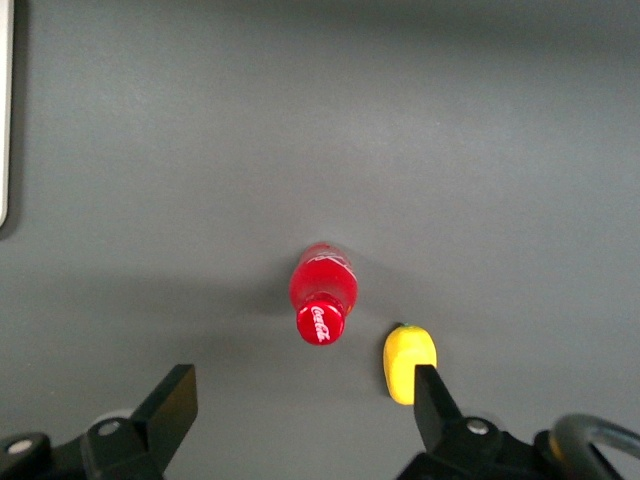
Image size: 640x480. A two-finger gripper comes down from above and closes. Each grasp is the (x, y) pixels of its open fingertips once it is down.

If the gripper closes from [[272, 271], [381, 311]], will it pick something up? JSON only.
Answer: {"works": true}

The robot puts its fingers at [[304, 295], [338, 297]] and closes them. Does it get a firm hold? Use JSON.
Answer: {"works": false, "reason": "too_narrow"}

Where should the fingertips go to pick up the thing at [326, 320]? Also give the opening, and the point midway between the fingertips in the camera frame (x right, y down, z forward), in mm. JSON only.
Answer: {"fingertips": [[282, 295], [360, 297]], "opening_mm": 49, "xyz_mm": [-2, 36, 245]}

